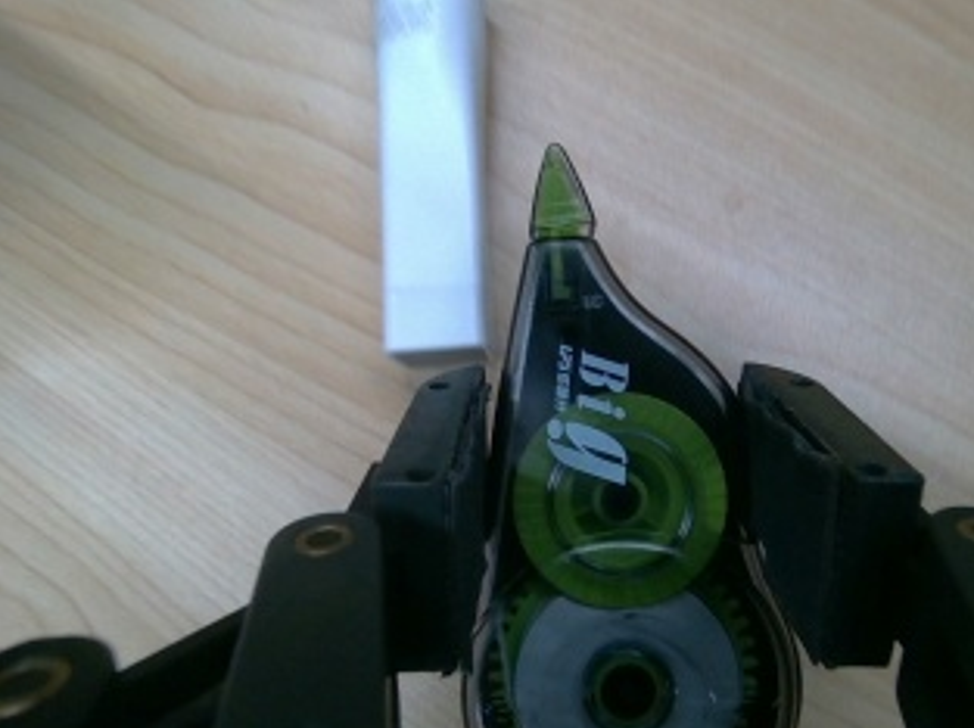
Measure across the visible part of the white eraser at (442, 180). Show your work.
Physical size ≈ 2.0 cm
Edge pixels: (381, 180), (483, 180)
Size in the image = 483 - 381 = 102 px
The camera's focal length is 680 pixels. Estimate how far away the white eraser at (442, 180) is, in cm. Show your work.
Depth = focal length * physical size / size in the image = 680 * 2.0 / 102 = 13.3 cm
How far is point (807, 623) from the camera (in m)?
0.076
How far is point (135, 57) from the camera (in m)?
0.157
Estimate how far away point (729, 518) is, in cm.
8.9
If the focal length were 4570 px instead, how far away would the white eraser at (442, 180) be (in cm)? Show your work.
Depth = focal length * physical size / size in the image = 4570 * 2.0 / 102 = 89.6 cm
